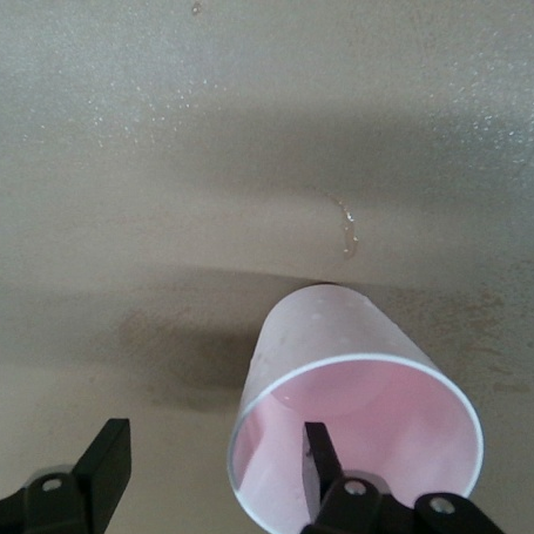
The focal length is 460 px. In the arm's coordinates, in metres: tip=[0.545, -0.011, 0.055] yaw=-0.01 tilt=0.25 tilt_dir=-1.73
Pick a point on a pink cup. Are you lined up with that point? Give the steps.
Pink cup: at (406, 427)
Spot straight below the gripper: (227, 371)
Error right in the image ≈ 0.072 m
Error up in the image ≈ 0.004 m
Image right, in the arm's axes = (cos(yaw), sin(yaw)) = (cos(-0.01), sin(-0.01)) = (1.000, -0.010)
Image up, in the arm's axes = (-sin(yaw), cos(yaw)) = (0.010, 1.000)
Move = error right * image right + error up * image up = 0.072 * (1.000, -0.010) + 0.004 * (0.010, 1.000) = (0.072, 0.003) m
Goal = tip + move = (0.545, -0.011) + (0.072, 0.003) = (0.617, -0.008) m
Distance to move = sqrt(0.072^2 + 0.003^2) = 0.072 m
Lined up (within 0.02 m)? 0.072 >= 0.02, so no
